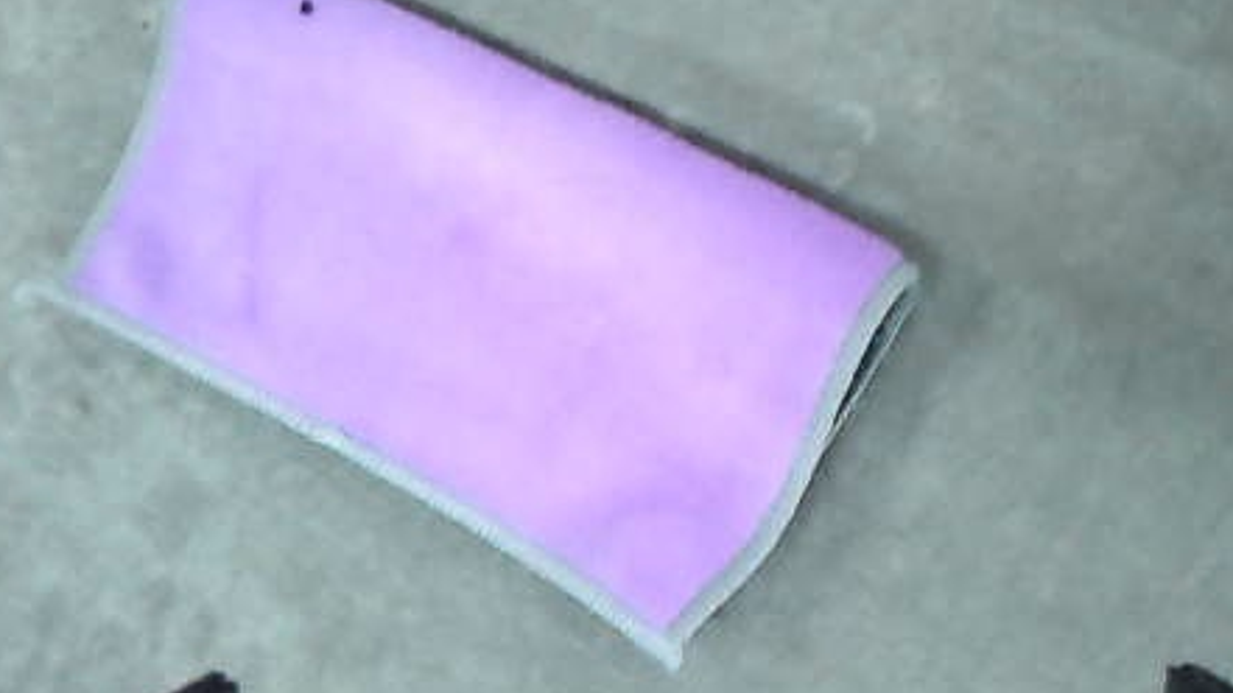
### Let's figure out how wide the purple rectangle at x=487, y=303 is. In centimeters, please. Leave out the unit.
12.3

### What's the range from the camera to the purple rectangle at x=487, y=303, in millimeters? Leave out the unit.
348

